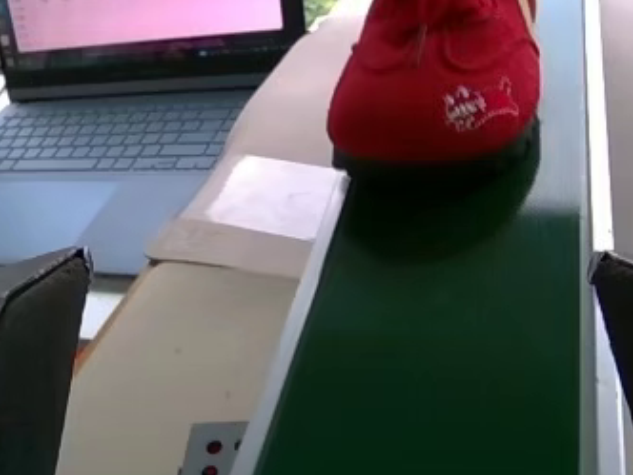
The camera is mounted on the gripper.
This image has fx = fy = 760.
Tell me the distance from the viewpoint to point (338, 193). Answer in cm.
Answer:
28.5 cm
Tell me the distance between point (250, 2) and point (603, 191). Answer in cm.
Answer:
43.7 cm
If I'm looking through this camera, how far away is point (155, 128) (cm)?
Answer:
63.5 cm
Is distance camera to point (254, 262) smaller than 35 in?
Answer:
yes
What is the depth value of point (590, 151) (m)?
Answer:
0.263 m
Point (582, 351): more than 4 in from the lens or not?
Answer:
yes
